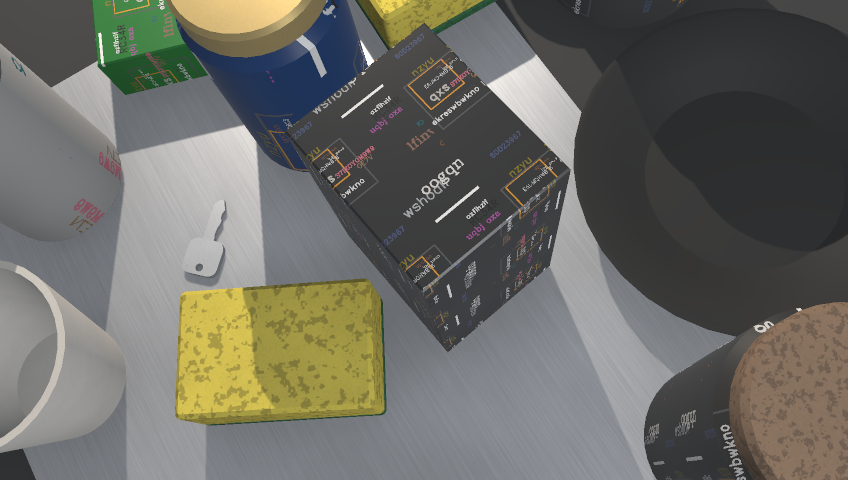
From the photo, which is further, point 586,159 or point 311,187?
point 311,187

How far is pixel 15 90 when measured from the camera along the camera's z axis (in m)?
0.317

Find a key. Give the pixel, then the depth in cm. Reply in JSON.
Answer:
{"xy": [207, 247], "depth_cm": 39.0}

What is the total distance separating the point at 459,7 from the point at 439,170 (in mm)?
174

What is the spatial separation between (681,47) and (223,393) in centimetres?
27.1

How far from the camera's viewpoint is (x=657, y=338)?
1.179 ft

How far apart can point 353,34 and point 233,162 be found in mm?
112

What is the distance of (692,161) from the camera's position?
14.92 inches

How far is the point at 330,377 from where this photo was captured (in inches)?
12.95

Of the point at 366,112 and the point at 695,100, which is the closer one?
the point at 366,112

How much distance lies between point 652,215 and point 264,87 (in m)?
0.190

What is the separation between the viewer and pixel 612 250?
0.352 metres

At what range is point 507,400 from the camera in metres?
0.358

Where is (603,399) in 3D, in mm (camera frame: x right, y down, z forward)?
(81, 72, 354)

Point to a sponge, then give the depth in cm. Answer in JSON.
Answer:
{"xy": [281, 353], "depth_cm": 33.4}

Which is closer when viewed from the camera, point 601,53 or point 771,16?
point 771,16

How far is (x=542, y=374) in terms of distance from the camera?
359mm

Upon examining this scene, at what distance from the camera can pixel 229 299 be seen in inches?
13.53

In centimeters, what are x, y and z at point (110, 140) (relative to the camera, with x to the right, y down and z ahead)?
(-16.8, -5.3, 41.8)
